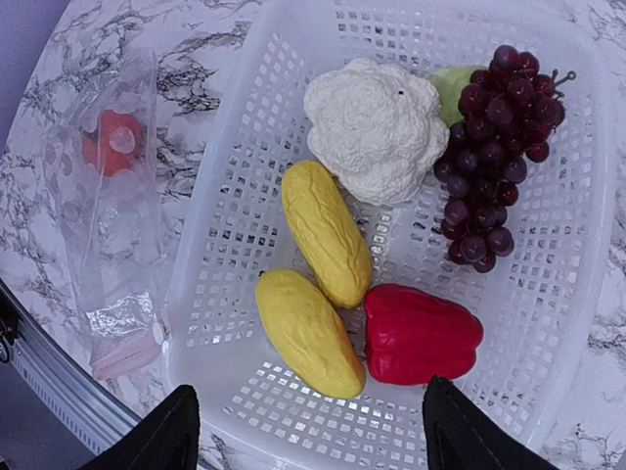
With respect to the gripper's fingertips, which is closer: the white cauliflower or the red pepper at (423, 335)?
red pepper
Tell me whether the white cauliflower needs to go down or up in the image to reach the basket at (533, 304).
down
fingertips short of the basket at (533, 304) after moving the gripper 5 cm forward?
yes
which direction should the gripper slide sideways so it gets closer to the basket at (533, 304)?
right
